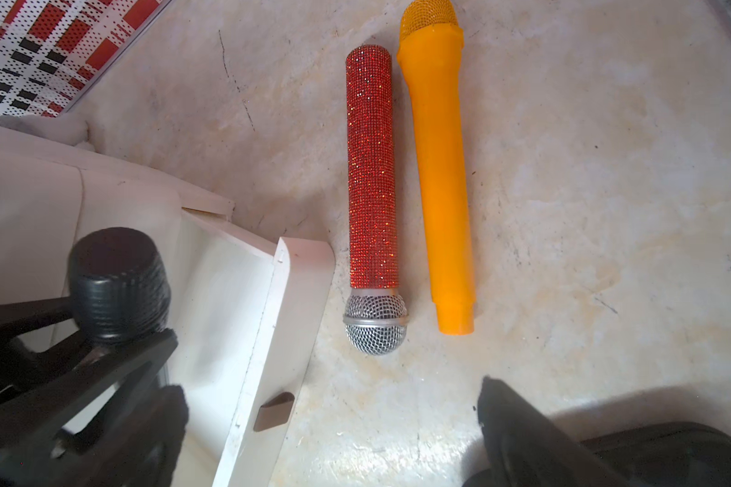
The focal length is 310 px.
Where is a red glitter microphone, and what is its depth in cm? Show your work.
Pixel: (376, 313)
Edges: (375, 45), (375, 355)
Size in the image = 355 - 45 = 310 px
Real size ≈ 23.3 cm
Distance from the camera = focal length * real size / size in the image = 310 * 23.3 / 310 = 23.3 cm
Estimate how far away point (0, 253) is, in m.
0.177
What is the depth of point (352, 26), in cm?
30.6
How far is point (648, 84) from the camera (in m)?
0.200
